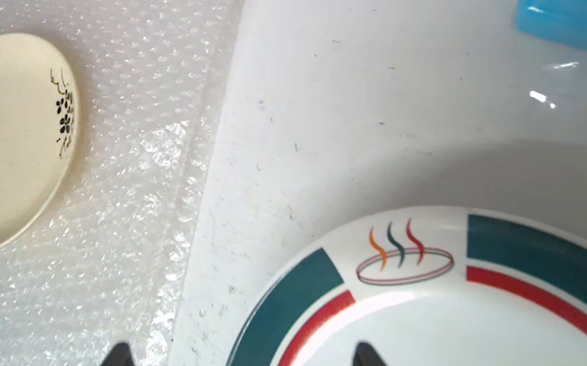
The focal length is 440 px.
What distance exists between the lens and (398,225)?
17.1 cm

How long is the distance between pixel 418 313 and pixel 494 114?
88 millimetres

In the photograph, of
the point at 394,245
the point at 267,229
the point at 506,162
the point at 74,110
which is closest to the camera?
the point at 394,245

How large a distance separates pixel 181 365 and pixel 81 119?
16.2 centimetres

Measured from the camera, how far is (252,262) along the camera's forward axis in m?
0.239

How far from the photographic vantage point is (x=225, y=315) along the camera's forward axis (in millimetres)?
241

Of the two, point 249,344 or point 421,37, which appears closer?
point 249,344

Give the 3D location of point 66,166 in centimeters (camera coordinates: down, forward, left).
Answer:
(-1.0, 27.8, 15.1)

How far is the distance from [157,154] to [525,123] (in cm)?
19.4

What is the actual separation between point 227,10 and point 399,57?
10.9 cm

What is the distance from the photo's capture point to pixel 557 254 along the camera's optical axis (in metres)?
0.157

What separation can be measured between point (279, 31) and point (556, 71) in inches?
5.31

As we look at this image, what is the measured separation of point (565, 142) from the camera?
0.644 ft

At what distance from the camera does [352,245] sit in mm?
177

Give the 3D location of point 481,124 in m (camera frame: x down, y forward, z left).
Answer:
(-0.026, 0.208, -0.082)

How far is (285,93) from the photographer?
0.243m

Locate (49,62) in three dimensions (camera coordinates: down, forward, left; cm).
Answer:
(-8.2, 29.5, 17.9)

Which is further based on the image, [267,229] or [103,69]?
[103,69]

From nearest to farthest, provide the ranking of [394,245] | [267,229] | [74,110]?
[394,245]
[267,229]
[74,110]

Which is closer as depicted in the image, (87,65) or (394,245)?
(394,245)

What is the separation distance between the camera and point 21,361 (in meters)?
0.287

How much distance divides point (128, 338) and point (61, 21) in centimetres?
22.5

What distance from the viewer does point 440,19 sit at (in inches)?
8.62
